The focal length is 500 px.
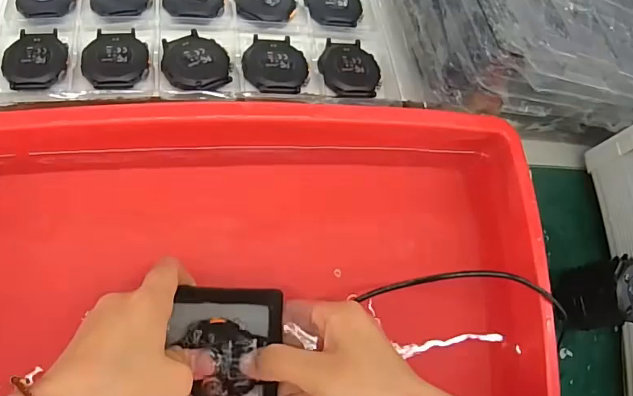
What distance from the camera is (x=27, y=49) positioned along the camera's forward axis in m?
0.30

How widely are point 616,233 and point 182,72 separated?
1.344ft

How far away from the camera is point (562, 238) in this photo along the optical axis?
1.434ft

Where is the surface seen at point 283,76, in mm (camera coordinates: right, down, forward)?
(-22, -89, 359)

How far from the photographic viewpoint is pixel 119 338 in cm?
21.9

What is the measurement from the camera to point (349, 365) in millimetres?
244

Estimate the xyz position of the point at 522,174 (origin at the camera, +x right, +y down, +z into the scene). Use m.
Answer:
(0.149, -0.021, 0.337)

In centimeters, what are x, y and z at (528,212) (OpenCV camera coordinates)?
(15.1, 0.5, 33.0)

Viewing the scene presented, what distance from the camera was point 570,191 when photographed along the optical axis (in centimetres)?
44.9

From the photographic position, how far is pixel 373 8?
1.340 feet

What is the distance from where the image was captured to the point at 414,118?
0.32 meters

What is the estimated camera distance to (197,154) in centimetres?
28.4

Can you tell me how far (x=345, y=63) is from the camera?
37.5 centimetres

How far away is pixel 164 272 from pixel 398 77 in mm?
237
